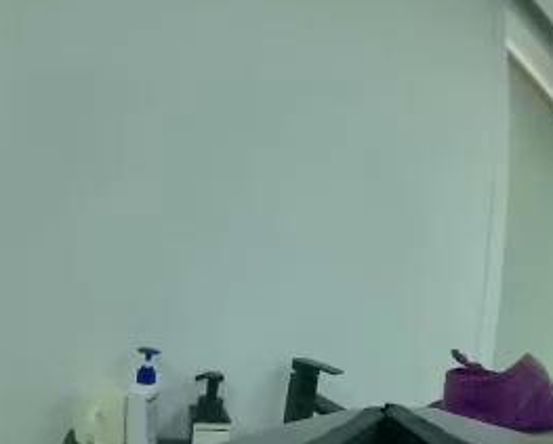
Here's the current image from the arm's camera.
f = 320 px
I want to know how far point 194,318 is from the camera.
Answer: 616 mm
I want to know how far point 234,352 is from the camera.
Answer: 628 mm
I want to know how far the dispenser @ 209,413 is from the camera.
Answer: 538 mm
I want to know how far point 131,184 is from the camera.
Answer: 614 mm
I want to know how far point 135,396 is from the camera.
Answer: 506 mm
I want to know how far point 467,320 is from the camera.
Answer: 847 mm
